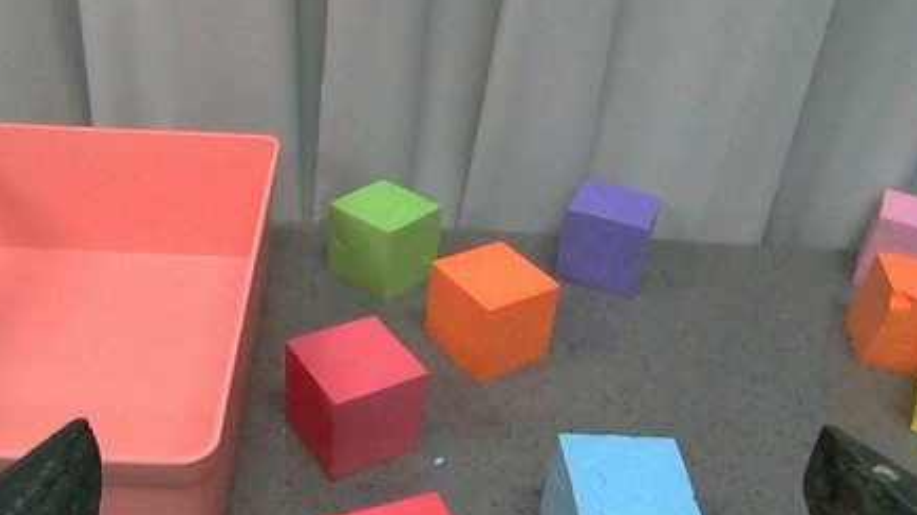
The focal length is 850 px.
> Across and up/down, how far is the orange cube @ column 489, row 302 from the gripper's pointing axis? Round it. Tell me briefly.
Move the gripper 0.07 m right and 0.20 m down.
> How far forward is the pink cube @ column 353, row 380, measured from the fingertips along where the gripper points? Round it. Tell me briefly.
Estimated 0.30 m.
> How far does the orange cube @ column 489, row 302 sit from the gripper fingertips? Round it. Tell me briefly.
Around 0.44 m, I'd say.
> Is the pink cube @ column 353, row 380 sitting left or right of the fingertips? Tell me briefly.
Pretty sure it's left.
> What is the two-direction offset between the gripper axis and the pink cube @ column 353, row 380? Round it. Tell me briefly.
You'd move 0.02 m left and 0.20 m down.
